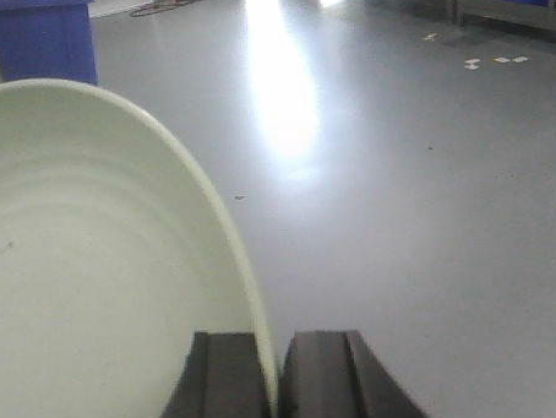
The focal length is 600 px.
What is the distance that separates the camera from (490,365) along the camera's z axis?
1.354 metres

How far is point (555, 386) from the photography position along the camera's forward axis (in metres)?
1.282

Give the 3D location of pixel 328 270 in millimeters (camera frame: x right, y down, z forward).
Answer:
(143, 175, 1729)

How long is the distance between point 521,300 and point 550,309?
68mm

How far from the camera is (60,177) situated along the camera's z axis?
209 millimetres

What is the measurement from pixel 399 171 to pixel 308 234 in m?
0.486

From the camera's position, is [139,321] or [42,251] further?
[42,251]

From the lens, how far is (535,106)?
2.466 meters

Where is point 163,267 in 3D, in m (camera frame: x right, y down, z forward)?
(-0.034, 0.017, 0.177)

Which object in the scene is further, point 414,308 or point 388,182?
point 388,182

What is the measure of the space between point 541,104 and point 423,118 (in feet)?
1.532

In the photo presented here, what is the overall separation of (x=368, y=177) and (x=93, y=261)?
78.88 inches

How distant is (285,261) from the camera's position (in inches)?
70.59

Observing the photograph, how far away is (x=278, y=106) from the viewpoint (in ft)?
9.439

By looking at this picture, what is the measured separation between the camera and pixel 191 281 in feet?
0.528

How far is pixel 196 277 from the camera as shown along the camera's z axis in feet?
0.519

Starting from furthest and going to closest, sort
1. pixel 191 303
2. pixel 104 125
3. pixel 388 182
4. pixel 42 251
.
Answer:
pixel 388 182, pixel 42 251, pixel 104 125, pixel 191 303

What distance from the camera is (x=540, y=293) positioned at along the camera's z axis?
1.526m

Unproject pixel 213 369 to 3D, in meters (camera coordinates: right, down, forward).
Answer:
(-0.011, 0.027, 0.103)

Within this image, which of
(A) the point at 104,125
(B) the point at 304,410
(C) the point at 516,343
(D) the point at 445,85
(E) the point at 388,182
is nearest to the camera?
(B) the point at 304,410

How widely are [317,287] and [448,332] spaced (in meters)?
0.374

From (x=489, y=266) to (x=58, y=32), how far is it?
1.255m

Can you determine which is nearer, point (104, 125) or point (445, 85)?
point (104, 125)
